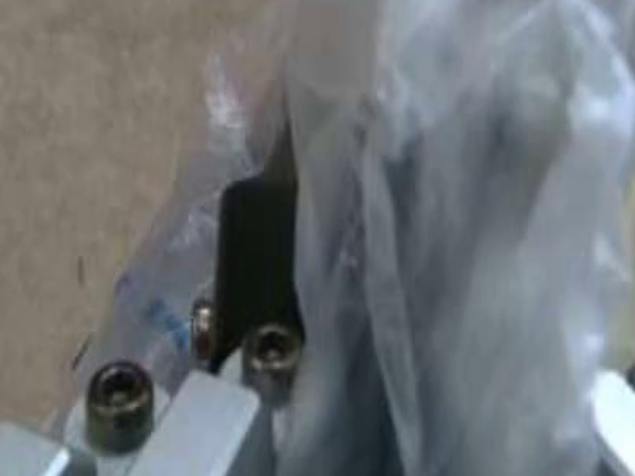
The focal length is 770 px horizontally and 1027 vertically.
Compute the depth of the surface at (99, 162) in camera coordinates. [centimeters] 53.5 centimeters
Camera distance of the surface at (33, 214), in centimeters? 50.3 centimeters
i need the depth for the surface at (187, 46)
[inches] 23.5 inches
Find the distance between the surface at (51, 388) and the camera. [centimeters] 47.0 centimeters
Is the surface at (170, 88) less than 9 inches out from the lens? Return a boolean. False
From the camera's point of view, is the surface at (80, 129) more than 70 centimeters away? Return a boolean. False
